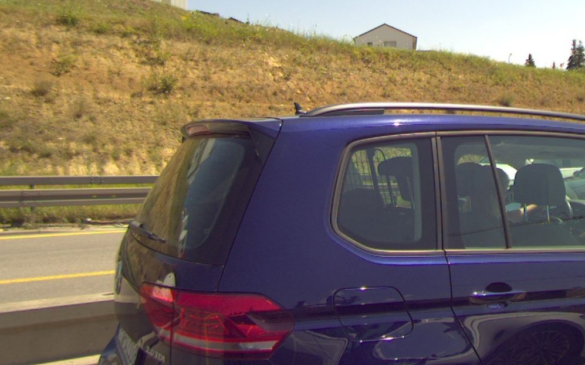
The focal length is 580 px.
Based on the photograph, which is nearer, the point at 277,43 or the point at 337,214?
the point at 337,214

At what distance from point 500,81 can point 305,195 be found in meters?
27.9

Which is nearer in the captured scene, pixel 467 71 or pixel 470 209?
pixel 470 209

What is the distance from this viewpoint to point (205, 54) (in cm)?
2240

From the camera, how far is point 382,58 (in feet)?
87.7

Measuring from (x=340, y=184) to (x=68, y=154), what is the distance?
14.3 m

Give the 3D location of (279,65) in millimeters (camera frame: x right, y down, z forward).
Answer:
(-438, -4501, 23235)

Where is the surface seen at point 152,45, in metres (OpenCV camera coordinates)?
(-4.85, -4.70, 21.40)

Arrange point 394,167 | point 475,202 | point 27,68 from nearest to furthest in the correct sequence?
point 475,202 → point 394,167 → point 27,68

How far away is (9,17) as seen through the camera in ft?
68.3

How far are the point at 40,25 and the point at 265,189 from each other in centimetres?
2153

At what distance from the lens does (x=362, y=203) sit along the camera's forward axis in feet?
10.1

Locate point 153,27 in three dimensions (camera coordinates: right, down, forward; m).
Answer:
(-4.98, -5.48, 22.05)

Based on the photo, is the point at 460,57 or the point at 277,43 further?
the point at 460,57

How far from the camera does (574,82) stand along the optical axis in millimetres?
31239

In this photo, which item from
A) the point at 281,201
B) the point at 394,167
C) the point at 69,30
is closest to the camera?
the point at 281,201

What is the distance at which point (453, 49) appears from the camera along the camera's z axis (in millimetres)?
30253

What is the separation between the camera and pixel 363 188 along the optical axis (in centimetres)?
303

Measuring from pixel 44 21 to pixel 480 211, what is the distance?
2184cm

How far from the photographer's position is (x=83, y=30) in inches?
840

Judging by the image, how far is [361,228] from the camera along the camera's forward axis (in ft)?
9.86

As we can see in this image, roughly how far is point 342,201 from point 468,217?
3.97ft

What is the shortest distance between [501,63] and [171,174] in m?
32.1
